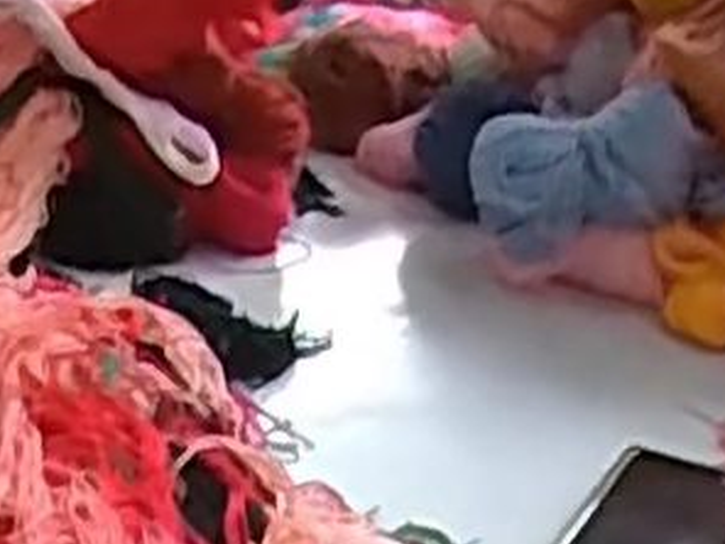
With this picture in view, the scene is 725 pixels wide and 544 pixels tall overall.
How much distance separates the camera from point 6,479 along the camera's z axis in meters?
0.616

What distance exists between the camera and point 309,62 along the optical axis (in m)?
1.226

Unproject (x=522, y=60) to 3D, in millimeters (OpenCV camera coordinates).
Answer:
(110, -146, 1137)

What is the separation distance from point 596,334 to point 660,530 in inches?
10.12

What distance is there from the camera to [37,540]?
1.911 feet

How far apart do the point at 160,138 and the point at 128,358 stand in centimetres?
28.3

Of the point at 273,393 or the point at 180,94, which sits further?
the point at 180,94

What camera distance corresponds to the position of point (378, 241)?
1.118 meters

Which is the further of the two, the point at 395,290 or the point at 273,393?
the point at 395,290

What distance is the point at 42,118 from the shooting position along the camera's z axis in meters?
1.005

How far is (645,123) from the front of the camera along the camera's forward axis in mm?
965

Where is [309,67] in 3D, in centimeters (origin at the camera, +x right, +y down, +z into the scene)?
(-4.0, -15.3, 122.8)

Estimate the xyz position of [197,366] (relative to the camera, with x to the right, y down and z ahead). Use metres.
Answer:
(-0.081, 0.046, 0.797)

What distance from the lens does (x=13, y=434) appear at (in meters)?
0.639

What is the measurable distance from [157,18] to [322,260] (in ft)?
0.610

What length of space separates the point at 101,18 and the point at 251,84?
10.1 centimetres

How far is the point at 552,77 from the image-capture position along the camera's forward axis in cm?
111.4

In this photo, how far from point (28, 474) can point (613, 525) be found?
0.270 meters

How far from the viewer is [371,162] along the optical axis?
3.842 ft

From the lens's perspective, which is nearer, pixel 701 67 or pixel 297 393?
pixel 297 393

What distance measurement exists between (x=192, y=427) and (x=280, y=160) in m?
0.303
